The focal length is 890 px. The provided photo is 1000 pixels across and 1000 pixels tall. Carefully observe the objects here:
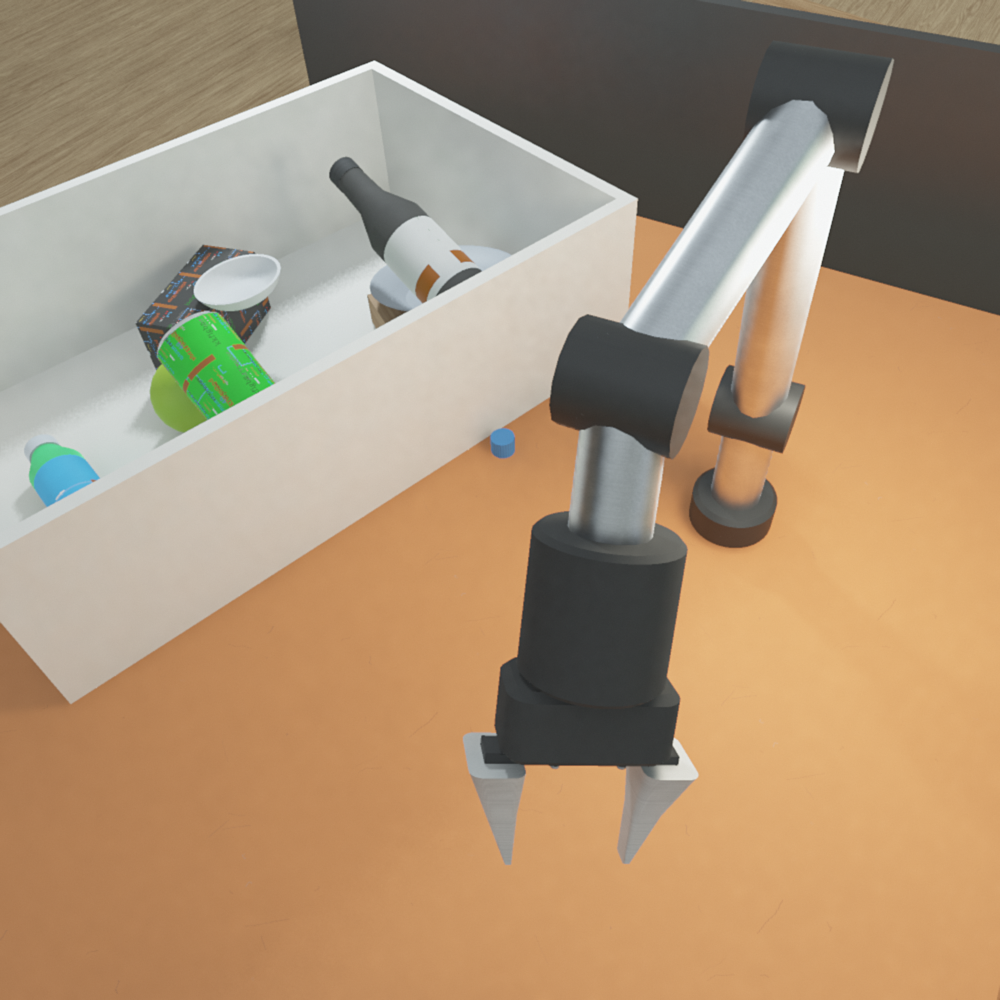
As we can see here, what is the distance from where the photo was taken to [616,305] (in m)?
0.860

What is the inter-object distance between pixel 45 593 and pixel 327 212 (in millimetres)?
611

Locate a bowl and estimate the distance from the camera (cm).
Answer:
[238,282], 88.8 cm

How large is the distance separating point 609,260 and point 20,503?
1.897 ft

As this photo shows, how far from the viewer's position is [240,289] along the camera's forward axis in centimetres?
87.9

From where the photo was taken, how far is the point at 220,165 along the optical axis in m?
0.927

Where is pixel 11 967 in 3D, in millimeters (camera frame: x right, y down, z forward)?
(-306, 293, 557)

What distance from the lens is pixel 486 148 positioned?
2.939ft

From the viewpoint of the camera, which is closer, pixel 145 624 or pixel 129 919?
pixel 129 919

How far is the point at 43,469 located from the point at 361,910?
1.522ft

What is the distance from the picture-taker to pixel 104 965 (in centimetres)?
55.6

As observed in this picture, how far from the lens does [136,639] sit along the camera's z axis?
68.2 cm

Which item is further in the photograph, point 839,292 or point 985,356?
point 839,292

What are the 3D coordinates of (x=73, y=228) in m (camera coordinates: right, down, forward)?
(-0.414, -0.263, 0.863)

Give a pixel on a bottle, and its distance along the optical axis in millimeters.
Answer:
[404,235], 805 millimeters

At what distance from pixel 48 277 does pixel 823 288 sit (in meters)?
0.801

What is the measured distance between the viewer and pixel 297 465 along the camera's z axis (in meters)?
0.691

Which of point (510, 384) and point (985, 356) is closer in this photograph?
point (510, 384)

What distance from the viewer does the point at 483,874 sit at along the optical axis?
0.582m
